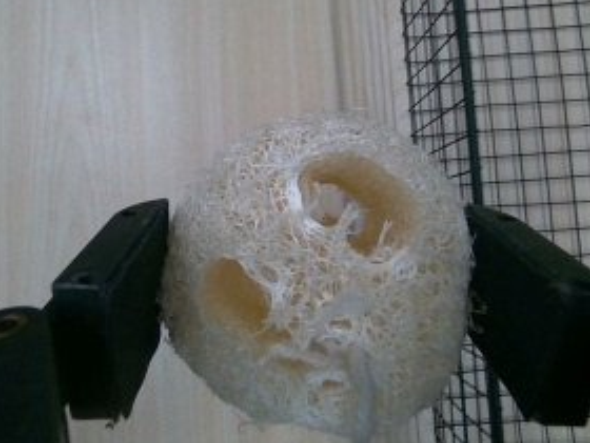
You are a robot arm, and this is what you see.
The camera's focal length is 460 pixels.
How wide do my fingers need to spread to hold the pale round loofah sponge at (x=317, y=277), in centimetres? About 5.5 centimetres.
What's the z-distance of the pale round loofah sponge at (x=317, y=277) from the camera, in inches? About 3.1 inches.
